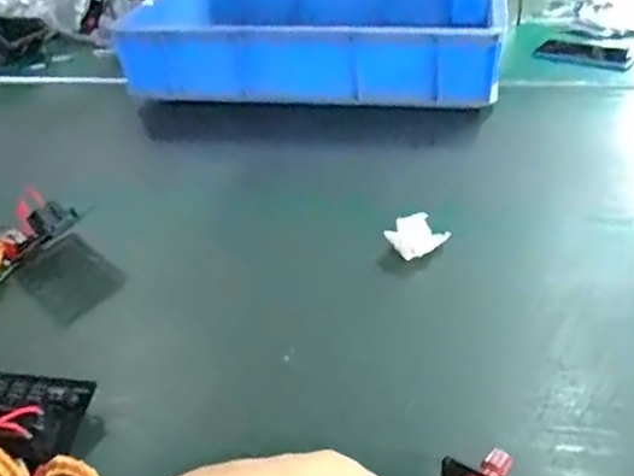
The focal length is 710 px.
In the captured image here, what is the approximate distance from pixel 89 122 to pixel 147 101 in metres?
0.131

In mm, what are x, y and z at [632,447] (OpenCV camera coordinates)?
(795, 529, 1771)

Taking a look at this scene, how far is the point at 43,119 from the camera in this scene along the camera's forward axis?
4.094 feet

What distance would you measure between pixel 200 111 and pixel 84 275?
45.6 cm

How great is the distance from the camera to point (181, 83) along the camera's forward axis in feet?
3.614

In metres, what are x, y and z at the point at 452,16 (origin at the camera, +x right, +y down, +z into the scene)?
(0.268, -0.438, 1.377)

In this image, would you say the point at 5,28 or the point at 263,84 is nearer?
the point at 263,84

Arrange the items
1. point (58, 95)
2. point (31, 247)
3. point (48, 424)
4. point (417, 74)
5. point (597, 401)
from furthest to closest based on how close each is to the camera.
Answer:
1. point (597, 401)
2. point (58, 95)
3. point (417, 74)
4. point (31, 247)
5. point (48, 424)

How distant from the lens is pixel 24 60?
1.431 meters

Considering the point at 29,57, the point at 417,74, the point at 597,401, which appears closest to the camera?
the point at 417,74

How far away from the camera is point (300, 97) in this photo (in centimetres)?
108.9

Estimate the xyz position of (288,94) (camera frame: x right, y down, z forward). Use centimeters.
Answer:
(-4.3, -22.2, 109.3)

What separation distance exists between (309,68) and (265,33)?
3.20 inches

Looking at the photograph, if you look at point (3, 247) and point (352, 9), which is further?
point (352, 9)

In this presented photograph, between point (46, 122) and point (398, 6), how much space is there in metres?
0.698

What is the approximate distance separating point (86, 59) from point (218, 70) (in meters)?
0.451

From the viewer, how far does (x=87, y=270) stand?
0.751 meters

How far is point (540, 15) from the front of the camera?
1.409 metres

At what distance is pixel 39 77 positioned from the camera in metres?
1.333

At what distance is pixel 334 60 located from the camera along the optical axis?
103.5 cm

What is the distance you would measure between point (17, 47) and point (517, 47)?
98.9 centimetres

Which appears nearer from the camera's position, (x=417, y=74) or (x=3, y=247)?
(x=3, y=247)

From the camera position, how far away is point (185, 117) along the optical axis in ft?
3.746
